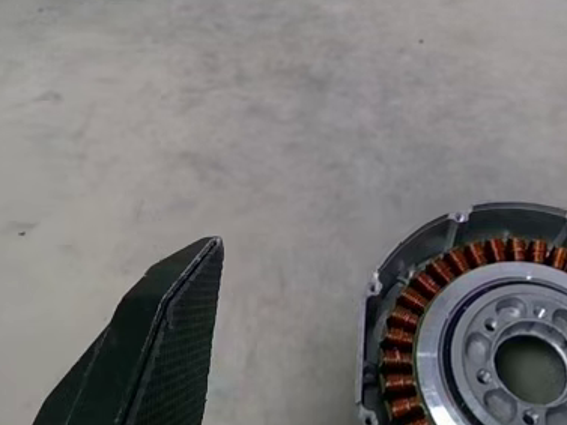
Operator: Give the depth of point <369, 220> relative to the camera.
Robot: 20.0 centimeters
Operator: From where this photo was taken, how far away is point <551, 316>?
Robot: 15.0 centimeters
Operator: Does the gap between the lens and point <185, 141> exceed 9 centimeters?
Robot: Yes
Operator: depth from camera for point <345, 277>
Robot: 18.9 centimeters
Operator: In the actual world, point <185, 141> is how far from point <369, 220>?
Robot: 7.7 centimeters
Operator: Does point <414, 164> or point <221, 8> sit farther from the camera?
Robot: Point <221, 8>
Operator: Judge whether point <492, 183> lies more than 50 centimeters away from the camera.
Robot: No
